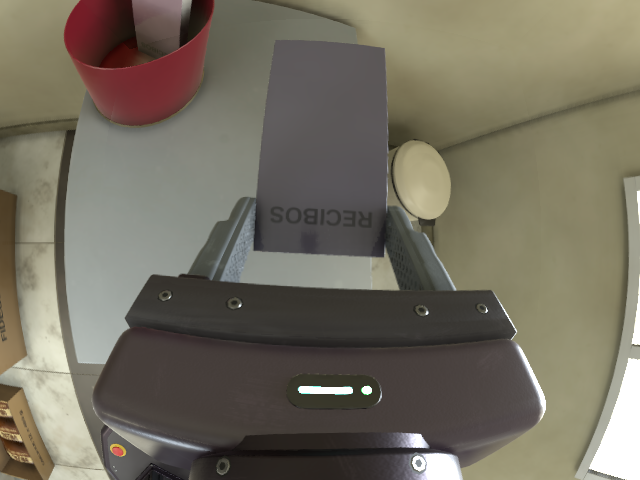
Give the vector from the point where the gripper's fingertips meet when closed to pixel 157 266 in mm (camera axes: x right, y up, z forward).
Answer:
(-188, -45, 125)

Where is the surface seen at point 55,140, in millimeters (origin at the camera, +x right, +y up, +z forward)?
(-912, 343, 623)

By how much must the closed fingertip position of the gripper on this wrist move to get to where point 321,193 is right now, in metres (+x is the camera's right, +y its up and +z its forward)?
(0.000, 0.012, -0.009)

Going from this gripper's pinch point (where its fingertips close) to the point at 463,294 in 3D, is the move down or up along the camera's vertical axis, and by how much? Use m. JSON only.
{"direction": "down", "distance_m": 0.031}

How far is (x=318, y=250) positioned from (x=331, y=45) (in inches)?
5.26

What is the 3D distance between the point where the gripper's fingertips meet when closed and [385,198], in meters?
0.039

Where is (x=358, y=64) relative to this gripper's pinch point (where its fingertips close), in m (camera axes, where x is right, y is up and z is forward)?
(0.024, 0.098, -0.008)

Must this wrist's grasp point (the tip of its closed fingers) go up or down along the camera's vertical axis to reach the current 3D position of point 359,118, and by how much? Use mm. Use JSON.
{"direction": "up", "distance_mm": 58}

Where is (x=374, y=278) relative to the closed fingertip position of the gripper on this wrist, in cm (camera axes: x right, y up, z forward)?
(22.5, -17.3, 98.1)

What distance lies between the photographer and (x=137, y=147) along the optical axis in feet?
0.912

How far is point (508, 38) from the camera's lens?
391mm

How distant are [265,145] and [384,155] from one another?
0.069m

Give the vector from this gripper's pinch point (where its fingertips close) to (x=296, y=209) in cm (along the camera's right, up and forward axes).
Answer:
(-1.3, 0.3, -0.9)

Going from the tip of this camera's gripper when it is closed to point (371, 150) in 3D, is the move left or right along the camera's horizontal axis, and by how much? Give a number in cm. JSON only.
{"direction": "right", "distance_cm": 2.9}

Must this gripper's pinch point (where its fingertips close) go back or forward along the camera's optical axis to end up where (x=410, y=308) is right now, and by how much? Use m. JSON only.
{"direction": "back", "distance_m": 0.090}

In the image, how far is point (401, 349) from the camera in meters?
0.062

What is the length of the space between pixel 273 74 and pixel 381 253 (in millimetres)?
128

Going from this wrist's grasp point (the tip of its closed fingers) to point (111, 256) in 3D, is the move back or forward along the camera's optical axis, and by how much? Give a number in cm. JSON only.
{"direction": "forward", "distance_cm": 10.0}

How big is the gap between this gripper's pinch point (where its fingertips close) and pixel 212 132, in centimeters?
23.9

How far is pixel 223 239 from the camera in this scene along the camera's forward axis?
117mm
